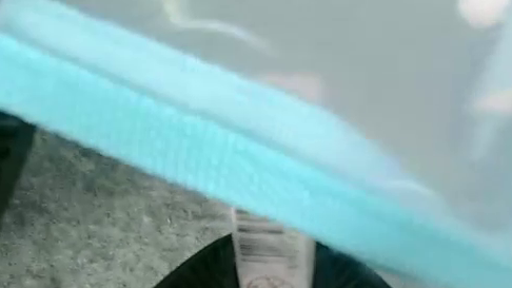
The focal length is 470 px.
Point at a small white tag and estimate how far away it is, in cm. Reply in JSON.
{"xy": [268, 280], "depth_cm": 11.4}
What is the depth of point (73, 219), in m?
0.215
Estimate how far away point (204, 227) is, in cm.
21.4
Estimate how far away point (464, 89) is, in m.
0.153
